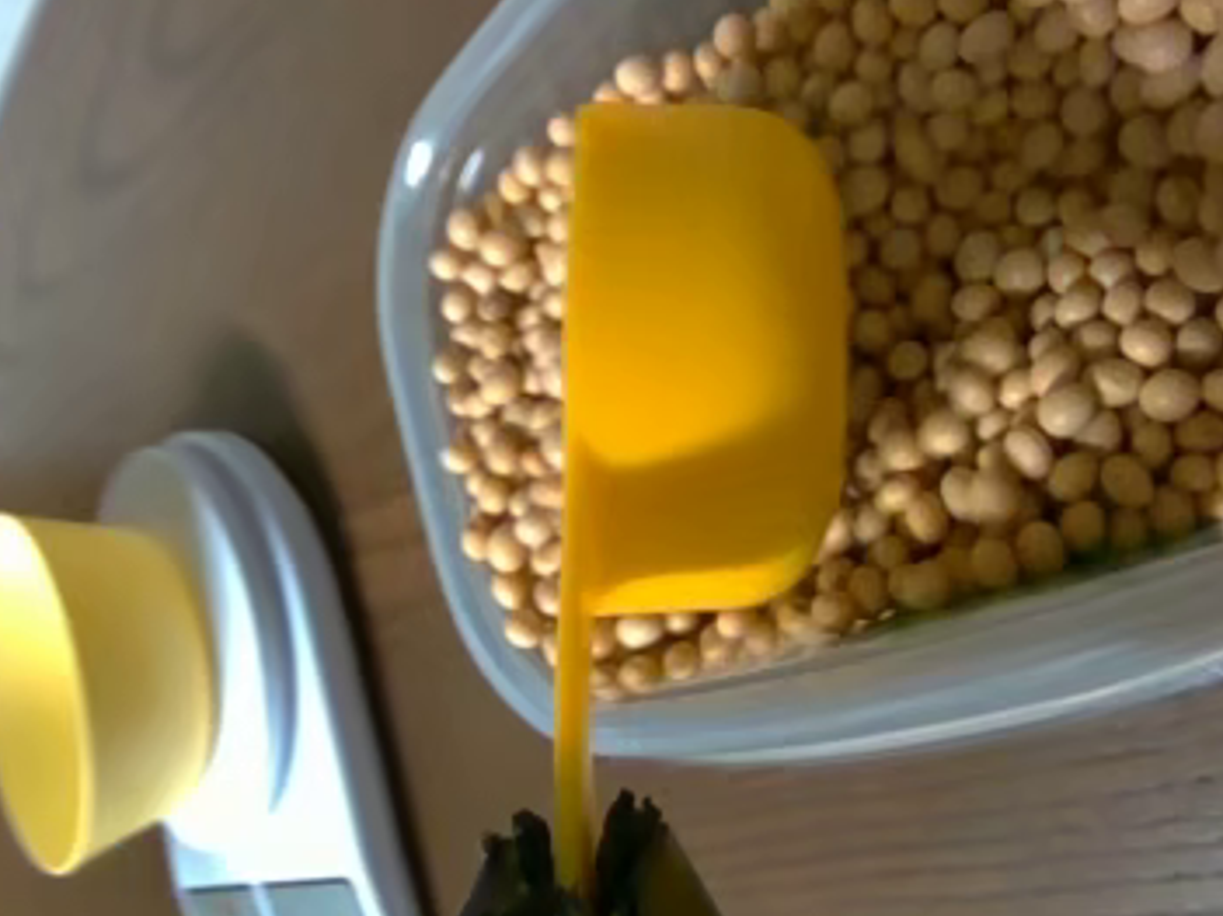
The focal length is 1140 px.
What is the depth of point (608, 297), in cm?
12.3
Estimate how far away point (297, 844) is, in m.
0.36
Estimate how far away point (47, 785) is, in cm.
40.5
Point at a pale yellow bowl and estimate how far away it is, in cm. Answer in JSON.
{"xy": [85, 611], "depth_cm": 33.3}
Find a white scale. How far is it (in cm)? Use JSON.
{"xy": [294, 886], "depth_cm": 37.1}
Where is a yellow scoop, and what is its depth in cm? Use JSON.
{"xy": [705, 350], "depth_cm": 12.3}
